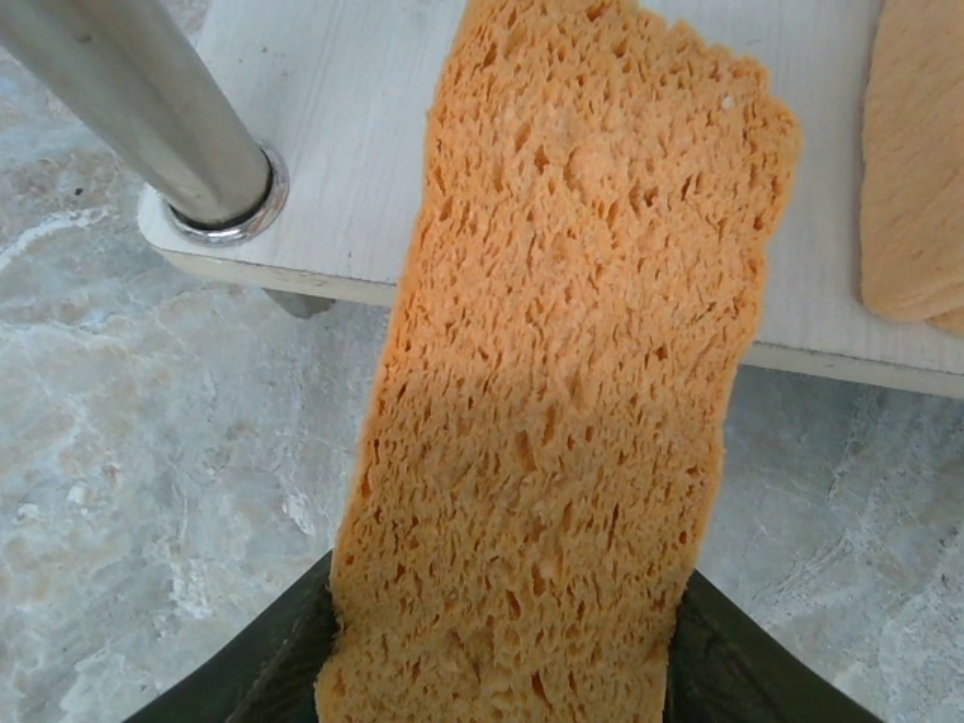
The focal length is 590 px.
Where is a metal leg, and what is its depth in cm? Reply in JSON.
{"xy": [115, 59], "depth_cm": 9.5}
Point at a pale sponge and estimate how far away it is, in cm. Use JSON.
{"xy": [610, 158], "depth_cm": 7.2}
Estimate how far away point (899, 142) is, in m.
0.129
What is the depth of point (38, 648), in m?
0.180
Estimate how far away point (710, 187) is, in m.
0.072
